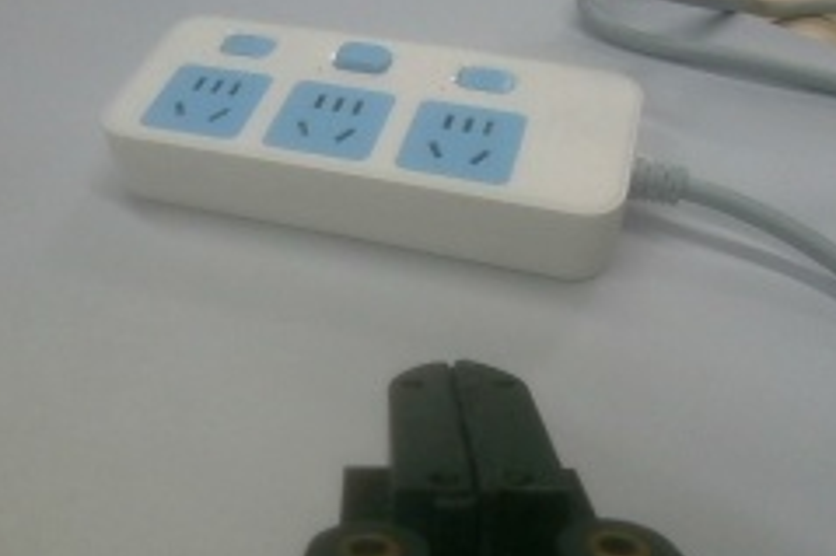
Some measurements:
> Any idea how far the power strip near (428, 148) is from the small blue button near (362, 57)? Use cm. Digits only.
4.9
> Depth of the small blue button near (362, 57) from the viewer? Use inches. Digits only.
9.9
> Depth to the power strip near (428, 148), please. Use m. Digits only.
0.228
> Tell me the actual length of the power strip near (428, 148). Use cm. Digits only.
16.3
